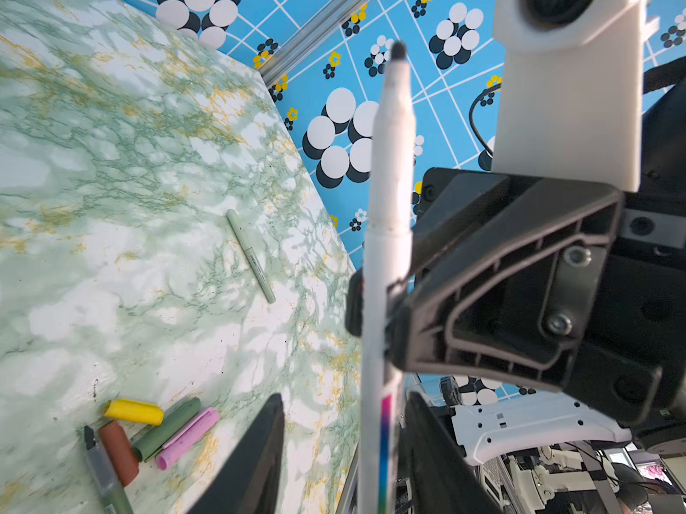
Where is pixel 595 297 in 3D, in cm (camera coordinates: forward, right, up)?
(8.7, 7.4, -1.1)

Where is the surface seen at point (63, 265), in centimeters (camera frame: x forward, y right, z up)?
(23.6, -22.3, -0.5)

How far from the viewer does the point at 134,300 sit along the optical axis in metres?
0.272

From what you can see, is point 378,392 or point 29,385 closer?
point 378,392

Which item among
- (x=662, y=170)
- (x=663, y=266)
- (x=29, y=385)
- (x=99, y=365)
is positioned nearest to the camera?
(x=663, y=266)

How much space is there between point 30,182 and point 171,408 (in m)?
0.210

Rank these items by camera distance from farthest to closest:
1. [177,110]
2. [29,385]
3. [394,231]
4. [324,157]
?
[324,157] > [177,110] > [29,385] > [394,231]

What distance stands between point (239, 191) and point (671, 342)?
46.7 centimetres

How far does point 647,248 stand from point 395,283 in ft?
0.286

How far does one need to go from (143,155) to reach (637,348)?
42.5 cm

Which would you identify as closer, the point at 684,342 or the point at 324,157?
the point at 684,342

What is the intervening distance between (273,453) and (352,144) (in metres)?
0.712

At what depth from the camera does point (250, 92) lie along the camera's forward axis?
2.004ft

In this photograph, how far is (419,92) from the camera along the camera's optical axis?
654 mm

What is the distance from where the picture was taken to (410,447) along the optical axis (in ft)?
0.303

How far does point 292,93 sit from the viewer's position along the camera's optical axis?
73.9cm

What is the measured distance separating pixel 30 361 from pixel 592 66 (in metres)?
0.337

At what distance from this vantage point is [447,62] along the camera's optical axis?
0.625 meters

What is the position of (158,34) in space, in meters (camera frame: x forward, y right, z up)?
(0.429, -0.282, 0.318)

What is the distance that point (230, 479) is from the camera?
64mm

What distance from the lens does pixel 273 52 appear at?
686 mm

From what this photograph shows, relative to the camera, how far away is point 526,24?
0.092m
